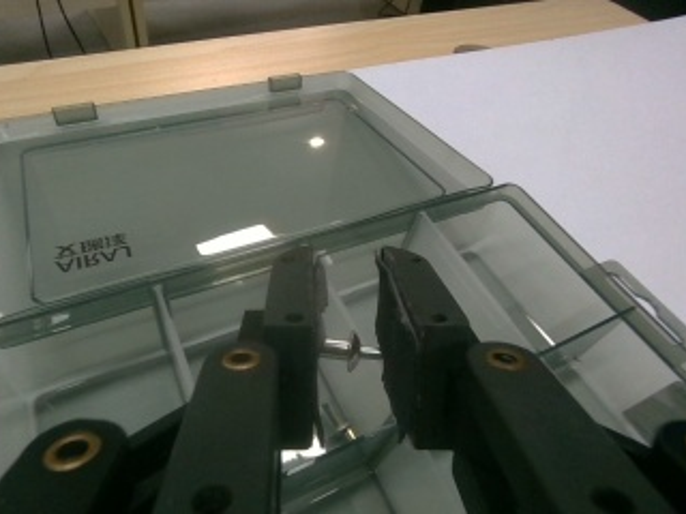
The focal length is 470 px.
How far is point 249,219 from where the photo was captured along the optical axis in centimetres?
20.5

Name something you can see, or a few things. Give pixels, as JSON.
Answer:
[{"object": "small screw", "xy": [348, 350]}]

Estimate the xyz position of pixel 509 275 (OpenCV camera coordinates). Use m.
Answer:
(0.071, 0.008, 0.208)

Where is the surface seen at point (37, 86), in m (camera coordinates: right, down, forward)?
(-0.193, -0.108, 0.276)

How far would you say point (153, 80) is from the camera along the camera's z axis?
11.85 inches

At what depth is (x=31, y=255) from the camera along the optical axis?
16.9 centimetres

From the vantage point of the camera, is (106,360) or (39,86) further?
(39,86)

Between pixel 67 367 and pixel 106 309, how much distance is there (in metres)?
0.037

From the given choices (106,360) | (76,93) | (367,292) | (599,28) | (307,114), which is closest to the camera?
(106,360)

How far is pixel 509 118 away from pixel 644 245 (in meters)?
0.109

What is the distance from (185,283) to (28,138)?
140 millimetres

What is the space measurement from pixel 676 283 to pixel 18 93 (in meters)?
0.378

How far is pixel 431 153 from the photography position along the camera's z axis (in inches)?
9.53

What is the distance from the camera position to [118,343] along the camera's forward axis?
0.522 ft

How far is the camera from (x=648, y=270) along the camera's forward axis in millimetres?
237

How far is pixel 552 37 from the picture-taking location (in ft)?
1.439

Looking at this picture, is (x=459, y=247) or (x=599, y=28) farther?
(x=599, y=28)

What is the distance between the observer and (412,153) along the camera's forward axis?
0.247 meters
